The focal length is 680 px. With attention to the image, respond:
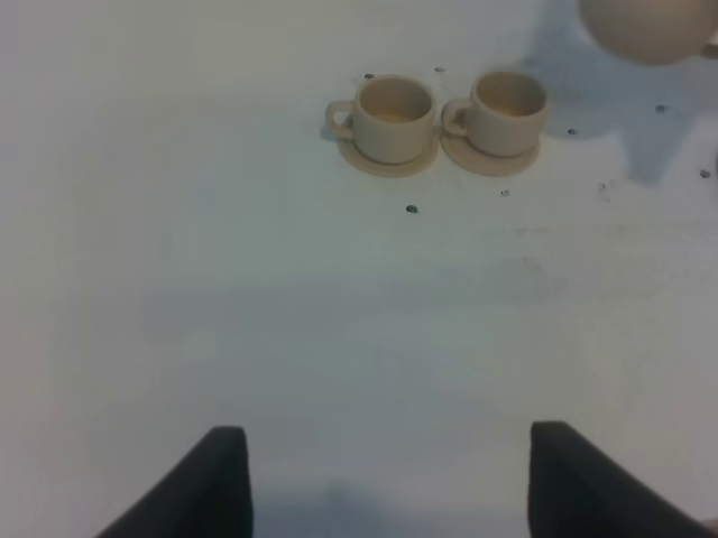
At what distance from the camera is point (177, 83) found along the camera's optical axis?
509 millimetres

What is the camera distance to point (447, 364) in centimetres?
39.3

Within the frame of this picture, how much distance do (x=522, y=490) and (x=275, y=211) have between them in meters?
0.226

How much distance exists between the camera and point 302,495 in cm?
34.7

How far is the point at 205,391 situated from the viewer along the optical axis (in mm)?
376

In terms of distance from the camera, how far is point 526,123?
450 millimetres

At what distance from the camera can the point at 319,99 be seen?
50.9 cm

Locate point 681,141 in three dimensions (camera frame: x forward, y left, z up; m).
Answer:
(0.506, -0.238, 0.091)

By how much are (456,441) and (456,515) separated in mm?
38

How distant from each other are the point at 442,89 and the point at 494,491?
0.304 m

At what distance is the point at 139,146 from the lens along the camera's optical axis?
0.473 meters

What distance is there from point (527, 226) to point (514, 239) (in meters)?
0.015

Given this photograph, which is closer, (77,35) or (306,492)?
(306,492)

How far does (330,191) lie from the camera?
0.461 m

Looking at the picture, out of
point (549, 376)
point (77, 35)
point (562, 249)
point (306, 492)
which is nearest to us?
point (306, 492)

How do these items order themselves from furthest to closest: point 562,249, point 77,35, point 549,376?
1. point 77,35
2. point 562,249
3. point 549,376

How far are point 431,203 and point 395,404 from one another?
147mm

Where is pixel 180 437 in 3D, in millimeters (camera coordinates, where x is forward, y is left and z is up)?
(361, 93, -91)

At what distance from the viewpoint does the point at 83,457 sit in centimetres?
35.2

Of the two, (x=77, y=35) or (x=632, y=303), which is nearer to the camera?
(x=632, y=303)

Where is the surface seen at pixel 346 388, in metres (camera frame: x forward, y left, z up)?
(0.381, 0.007, -0.069)

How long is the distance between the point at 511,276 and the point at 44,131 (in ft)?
1.086

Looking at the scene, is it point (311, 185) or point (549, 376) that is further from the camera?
point (311, 185)
